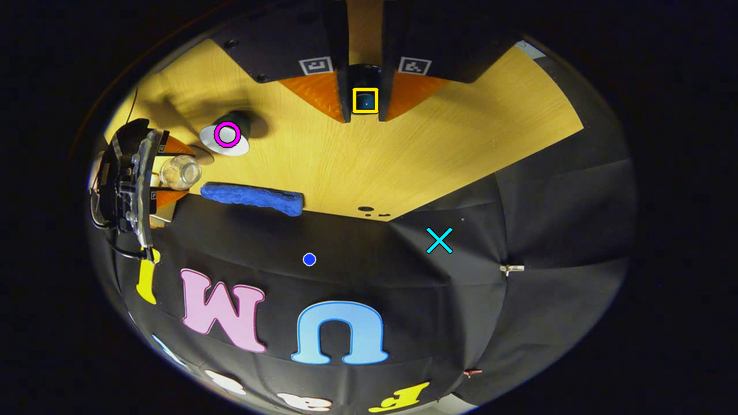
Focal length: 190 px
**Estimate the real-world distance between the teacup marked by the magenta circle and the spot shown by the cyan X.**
About 74.8 centimeters, straight-line.

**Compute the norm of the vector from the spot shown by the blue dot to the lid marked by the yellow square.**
Straight line: 57.8 centimeters.

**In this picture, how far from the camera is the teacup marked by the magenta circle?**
About 18.1 centimeters from the camera.

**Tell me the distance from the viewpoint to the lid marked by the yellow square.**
11.0 centimeters from the camera.

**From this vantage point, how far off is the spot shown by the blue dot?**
That's 56.8 centimeters.

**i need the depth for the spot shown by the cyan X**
Depth: 68.5 centimeters.

